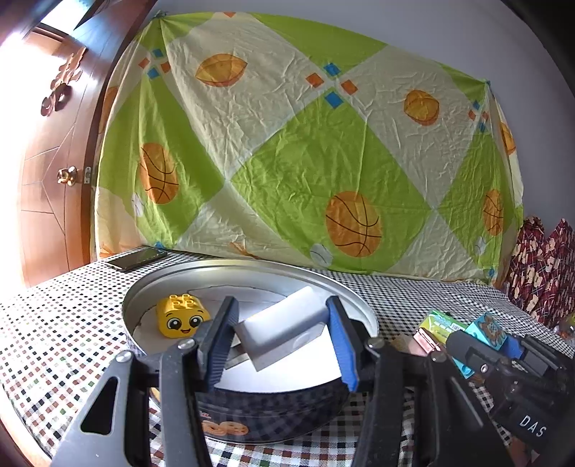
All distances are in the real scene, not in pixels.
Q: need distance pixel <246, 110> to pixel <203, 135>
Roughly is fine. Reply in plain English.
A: From pixel <246, 110> to pixel <203, 135> it is 124 mm.
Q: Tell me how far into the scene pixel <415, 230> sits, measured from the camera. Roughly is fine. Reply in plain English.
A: From the viewpoint of this photo, pixel <415, 230> is 511 mm away.
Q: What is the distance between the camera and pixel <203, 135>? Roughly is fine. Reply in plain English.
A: The depth at pixel <203, 135> is 475 mm.
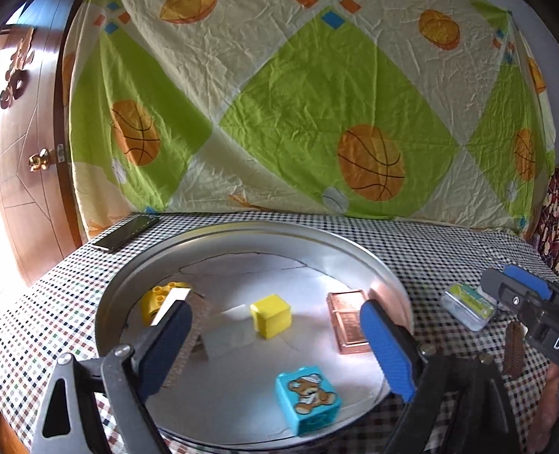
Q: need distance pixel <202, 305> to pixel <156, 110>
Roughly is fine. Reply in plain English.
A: From pixel <202, 305> to pixel <156, 110> it is 446 mm.
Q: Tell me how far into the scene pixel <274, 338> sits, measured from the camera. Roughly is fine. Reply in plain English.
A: From the viewpoint of this photo, pixel <274, 338> is 198 mm away.
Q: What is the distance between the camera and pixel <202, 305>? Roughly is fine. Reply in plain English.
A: The depth at pixel <202, 305> is 156 mm.
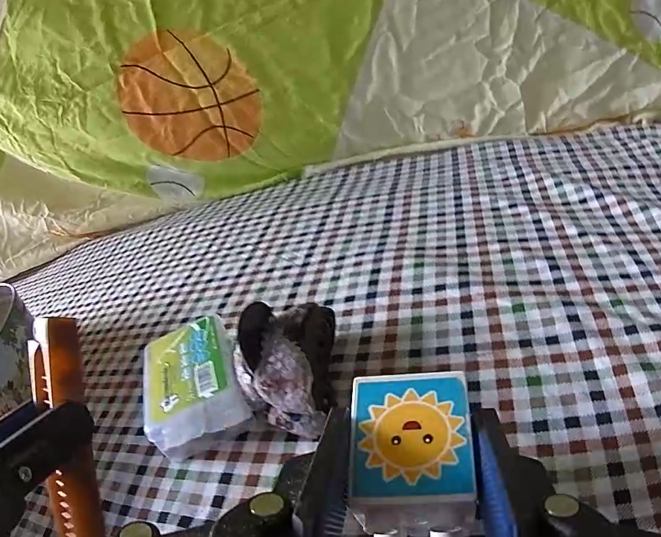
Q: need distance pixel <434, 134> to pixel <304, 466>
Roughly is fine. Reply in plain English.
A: From pixel <434, 134> to pixel <304, 466> it is 399 mm.
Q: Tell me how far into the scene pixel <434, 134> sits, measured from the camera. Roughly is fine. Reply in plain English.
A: From the viewpoint of this photo, pixel <434, 134> is 429 mm away.
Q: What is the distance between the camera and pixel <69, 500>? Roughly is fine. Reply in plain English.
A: The depth at pixel <69, 500> is 134 mm.
